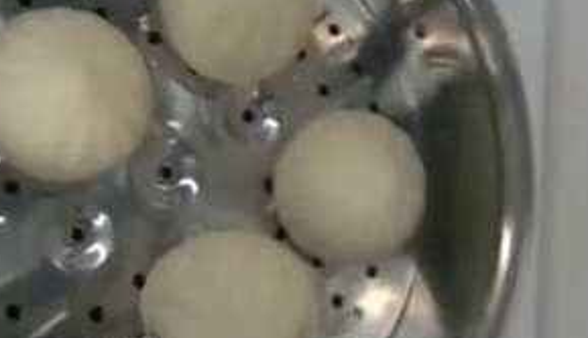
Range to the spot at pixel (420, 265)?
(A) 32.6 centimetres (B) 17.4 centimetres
(A)
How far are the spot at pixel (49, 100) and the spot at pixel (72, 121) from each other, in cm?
1.2 centimetres.
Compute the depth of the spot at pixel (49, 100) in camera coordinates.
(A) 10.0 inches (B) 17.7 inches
(A)
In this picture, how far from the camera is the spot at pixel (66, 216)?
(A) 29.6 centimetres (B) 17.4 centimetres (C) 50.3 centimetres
(A)
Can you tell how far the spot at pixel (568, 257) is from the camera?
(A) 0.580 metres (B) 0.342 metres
(A)
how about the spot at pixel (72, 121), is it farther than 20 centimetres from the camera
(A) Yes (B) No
(A)
